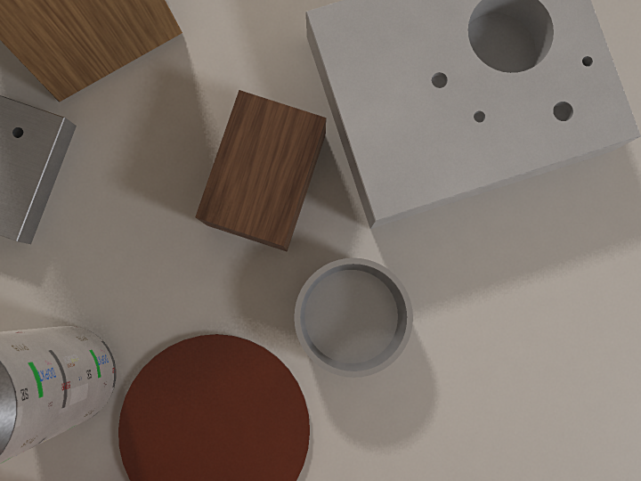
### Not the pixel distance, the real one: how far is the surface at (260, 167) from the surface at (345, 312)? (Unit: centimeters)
9.3 centimeters.

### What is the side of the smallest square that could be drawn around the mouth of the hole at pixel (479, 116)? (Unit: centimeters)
0.6 centimeters.

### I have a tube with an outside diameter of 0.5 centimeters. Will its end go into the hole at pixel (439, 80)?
Yes.

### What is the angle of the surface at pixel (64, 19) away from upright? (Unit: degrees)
17 deg.

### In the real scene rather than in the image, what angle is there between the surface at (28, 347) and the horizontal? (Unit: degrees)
90 deg.

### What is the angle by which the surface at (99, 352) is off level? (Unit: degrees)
90 deg.

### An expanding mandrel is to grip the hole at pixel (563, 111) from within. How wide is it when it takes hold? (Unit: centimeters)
1.0 centimeters.

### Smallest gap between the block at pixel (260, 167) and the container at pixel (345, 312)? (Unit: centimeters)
2.0 centimeters.

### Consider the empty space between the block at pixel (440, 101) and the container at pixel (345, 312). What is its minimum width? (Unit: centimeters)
1.9 centimeters.

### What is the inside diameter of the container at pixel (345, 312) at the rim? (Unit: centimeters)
5.5 centimeters.

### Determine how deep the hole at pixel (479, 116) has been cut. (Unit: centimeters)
0.4 centimeters.

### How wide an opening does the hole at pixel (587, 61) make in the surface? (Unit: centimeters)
0.6 centimeters.

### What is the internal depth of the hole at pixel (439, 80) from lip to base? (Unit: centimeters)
0.5 centimeters.

